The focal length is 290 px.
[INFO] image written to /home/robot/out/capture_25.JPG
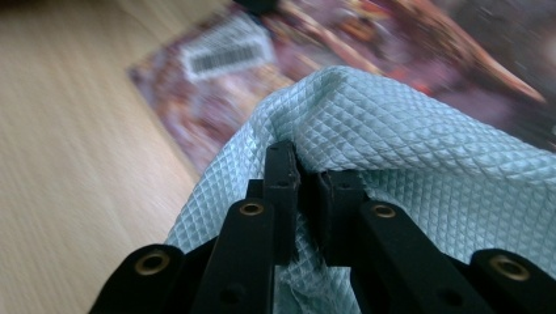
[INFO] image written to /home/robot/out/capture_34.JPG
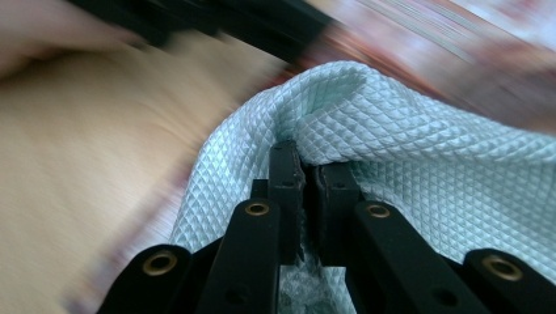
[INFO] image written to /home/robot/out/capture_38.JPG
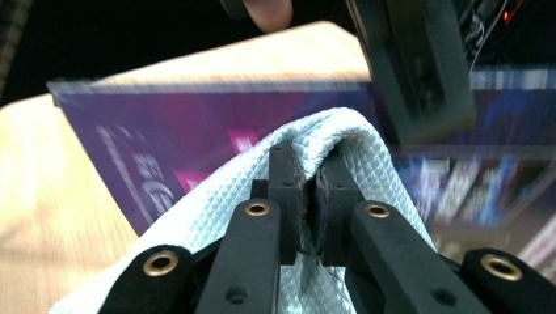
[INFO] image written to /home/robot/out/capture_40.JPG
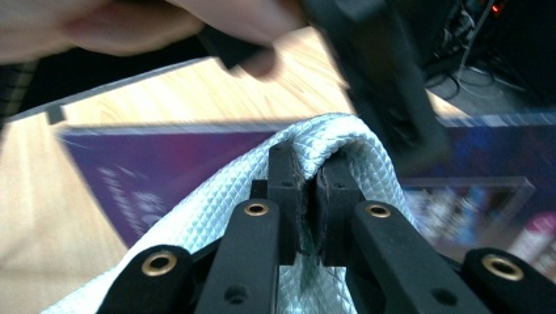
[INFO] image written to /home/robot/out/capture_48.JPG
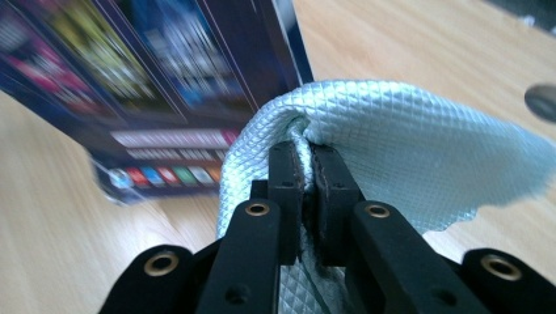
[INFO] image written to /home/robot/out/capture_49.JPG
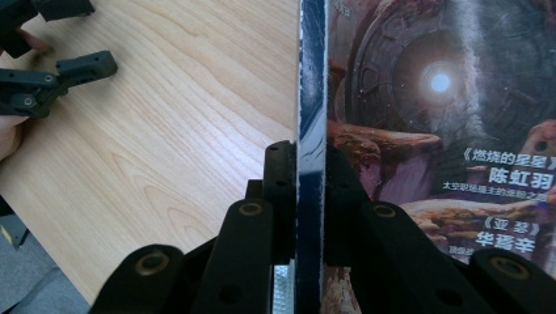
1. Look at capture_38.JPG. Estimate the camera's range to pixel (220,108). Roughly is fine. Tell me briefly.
Roughly 107 millimetres from the viewpoint.
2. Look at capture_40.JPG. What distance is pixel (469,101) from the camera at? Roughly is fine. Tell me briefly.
Maybe 1492 millimetres.
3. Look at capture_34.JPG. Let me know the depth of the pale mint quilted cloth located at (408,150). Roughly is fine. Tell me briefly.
Approximately 84 millimetres.
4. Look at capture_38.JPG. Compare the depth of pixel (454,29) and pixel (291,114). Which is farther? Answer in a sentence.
Pixel (291,114) is more distant.
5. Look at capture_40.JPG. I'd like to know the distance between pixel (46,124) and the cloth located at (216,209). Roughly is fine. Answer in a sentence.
My estimate is 441 millimetres.
